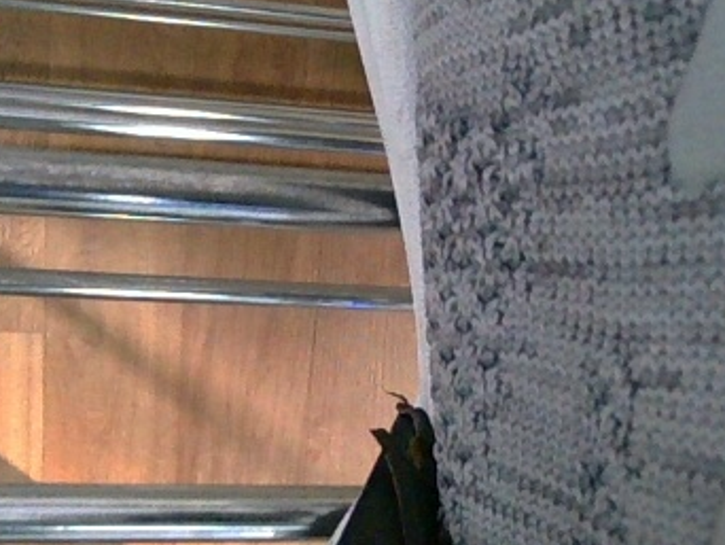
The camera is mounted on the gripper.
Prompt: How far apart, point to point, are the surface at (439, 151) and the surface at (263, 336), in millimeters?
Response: 617 millimeters

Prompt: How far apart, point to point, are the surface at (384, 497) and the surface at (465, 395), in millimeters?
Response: 12 millimeters

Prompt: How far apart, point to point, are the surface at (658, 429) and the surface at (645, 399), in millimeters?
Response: 2 millimeters

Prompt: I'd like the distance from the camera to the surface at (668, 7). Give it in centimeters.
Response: 6.1 centimeters

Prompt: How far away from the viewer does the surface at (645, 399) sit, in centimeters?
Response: 6.4 centimeters

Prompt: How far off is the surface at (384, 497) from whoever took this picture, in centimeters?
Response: 7.6 centimeters

